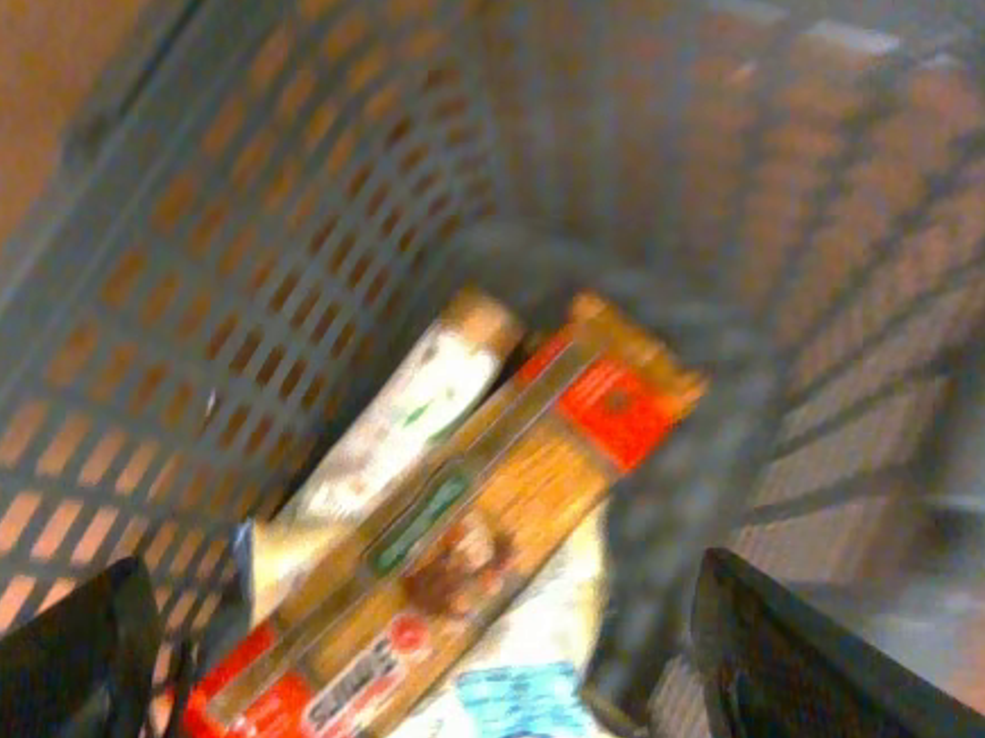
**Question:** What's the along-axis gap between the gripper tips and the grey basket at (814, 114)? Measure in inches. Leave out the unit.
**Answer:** 7.8

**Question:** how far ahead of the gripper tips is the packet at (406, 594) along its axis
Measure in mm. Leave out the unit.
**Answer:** 200

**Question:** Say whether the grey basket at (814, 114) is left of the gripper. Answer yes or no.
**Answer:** No.

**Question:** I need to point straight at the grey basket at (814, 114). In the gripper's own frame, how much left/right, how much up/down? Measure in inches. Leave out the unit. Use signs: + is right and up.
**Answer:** 5.4, 1.1

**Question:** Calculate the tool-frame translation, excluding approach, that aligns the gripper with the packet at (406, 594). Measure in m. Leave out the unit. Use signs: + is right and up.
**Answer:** -0.012, -0.204

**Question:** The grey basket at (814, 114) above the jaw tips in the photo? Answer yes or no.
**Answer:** Yes.

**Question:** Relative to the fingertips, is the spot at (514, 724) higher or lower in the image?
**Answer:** Lower.

